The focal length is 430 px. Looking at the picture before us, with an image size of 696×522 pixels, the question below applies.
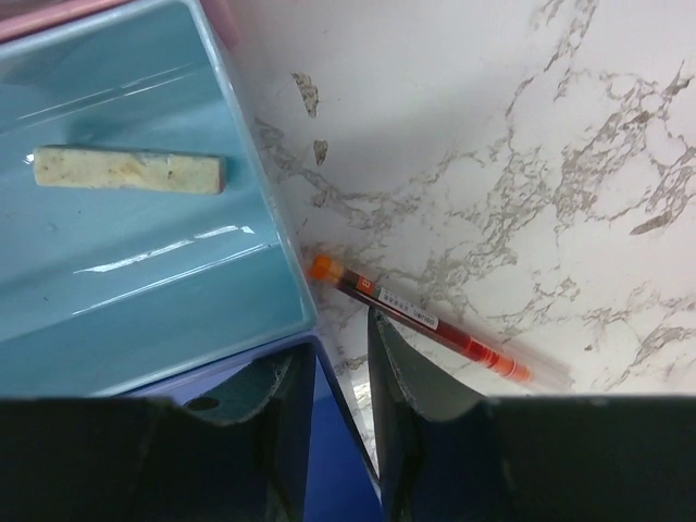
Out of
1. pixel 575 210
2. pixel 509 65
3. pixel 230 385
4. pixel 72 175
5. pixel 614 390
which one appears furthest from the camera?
pixel 614 390

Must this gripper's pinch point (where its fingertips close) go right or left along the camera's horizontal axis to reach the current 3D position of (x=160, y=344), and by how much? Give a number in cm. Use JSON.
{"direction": "left", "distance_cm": 6.5}

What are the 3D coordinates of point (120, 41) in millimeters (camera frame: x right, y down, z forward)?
(-69, -67, 128)

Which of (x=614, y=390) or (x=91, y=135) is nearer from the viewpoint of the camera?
(x=91, y=135)

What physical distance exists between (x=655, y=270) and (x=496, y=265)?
0.266 feet

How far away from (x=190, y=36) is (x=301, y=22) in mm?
38

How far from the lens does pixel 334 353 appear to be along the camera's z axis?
186 millimetres

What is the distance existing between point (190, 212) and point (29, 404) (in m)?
0.134

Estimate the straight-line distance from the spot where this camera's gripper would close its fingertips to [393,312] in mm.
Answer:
40

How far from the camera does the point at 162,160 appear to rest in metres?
0.136

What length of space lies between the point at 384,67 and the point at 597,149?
0.097 metres

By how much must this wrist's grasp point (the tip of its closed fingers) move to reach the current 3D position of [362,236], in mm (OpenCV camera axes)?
(9, -31, 24)

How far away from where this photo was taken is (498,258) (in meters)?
0.185

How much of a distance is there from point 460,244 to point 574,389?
0.104 m

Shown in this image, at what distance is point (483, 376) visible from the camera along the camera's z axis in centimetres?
20.2

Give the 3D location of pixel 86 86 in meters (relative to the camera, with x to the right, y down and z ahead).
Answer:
(-0.087, -0.059, 0.141)

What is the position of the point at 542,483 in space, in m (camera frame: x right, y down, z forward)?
(0.014, 0.016, 0.030)

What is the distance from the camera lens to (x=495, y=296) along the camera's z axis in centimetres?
19.0

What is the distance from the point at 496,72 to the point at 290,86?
7.8cm

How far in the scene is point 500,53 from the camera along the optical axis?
0.159 metres

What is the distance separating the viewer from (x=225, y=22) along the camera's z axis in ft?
0.453

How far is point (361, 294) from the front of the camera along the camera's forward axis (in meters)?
0.176

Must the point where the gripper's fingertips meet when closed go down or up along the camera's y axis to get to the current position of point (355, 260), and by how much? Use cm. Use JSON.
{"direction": "up", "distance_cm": 2.1}

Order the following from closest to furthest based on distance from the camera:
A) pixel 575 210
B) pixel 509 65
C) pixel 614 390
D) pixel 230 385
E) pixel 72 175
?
pixel 230 385, pixel 72 175, pixel 509 65, pixel 575 210, pixel 614 390

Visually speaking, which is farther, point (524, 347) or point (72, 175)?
point (524, 347)

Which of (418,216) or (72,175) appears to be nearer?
(72,175)

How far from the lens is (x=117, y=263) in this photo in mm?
164
